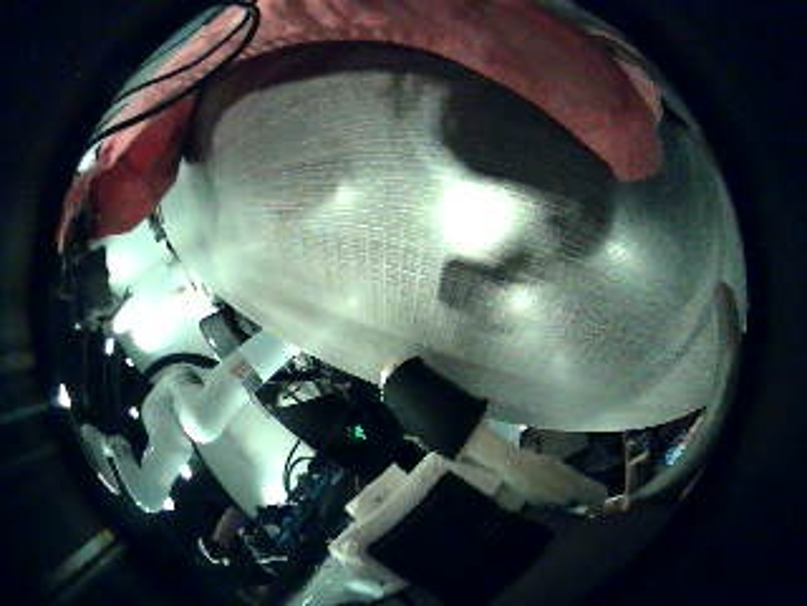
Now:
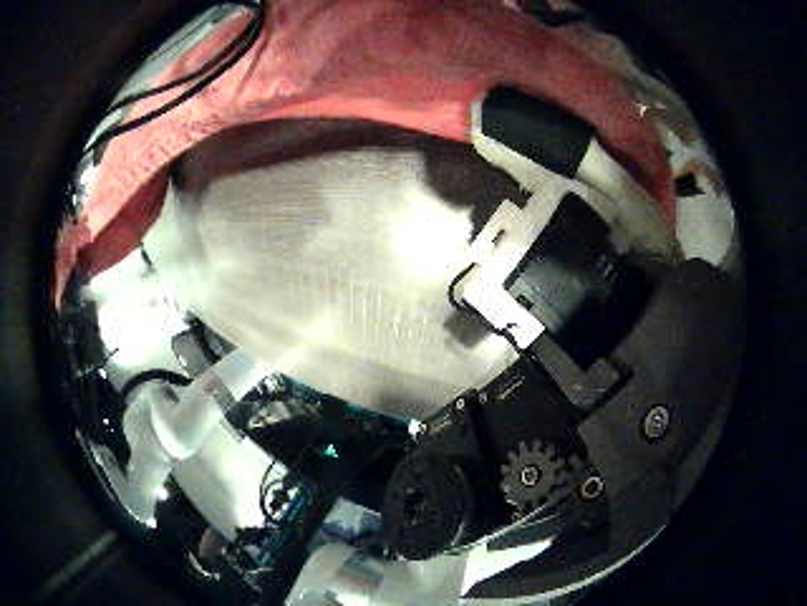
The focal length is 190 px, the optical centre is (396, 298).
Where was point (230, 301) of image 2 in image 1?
[251, 279]
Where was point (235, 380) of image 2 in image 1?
[262, 360]
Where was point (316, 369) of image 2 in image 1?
[345, 351]
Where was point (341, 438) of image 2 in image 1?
[370, 418]
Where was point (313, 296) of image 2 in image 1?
[340, 265]
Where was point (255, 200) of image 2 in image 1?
[269, 160]
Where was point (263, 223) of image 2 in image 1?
[278, 184]
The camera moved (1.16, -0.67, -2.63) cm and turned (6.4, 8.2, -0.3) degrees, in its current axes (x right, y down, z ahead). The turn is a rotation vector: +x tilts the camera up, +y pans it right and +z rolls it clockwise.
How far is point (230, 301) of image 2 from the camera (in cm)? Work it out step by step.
Match in image 1: (251, 279)
Lens distortion: too large to triangulate
Depth ≈ 19.2 cm
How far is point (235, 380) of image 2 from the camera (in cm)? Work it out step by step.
Match in image 1: (262, 360)
Lens distortion: too large to triangulate
Depth ≈ 30.1 cm
